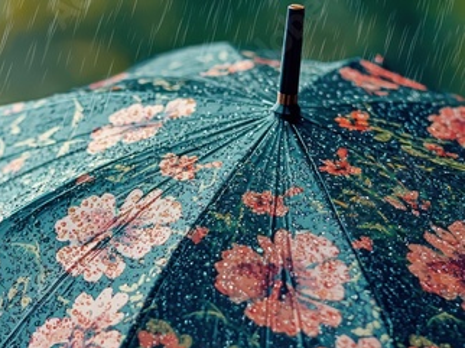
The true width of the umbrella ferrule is 14 millimetres.
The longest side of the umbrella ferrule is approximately 85 millimetres.
